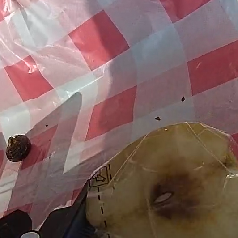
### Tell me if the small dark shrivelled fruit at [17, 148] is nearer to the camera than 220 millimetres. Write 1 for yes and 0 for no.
0

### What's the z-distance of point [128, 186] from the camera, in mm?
98 millimetres

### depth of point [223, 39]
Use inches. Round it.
10 inches

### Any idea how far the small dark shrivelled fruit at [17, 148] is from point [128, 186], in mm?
260 millimetres

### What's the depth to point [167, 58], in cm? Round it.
28 centimetres

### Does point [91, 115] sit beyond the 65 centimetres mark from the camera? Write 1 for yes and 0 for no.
0

